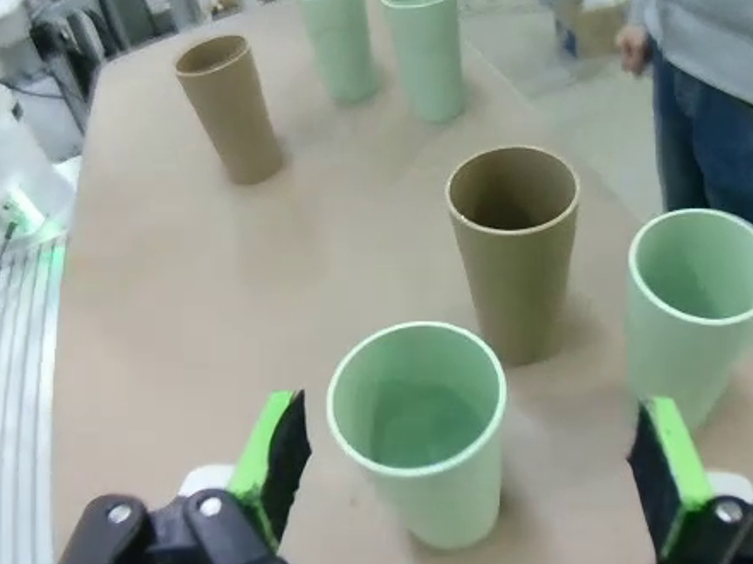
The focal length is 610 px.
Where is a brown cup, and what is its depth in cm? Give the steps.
Location: (510, 193)
Opposite edges: (462, 256), (570, 256)
Apparent size = 570 - 462 = 108 px
Actual size ≈ 7.2 cm
Depth = focal length × actual size / apparent size = 610 × 7.2 / 108 = 40.7 cm
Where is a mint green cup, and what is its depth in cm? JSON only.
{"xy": [420, 5], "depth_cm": 62.8}
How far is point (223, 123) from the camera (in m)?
0.638
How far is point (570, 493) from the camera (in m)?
0.395
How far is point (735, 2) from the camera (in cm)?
64.4
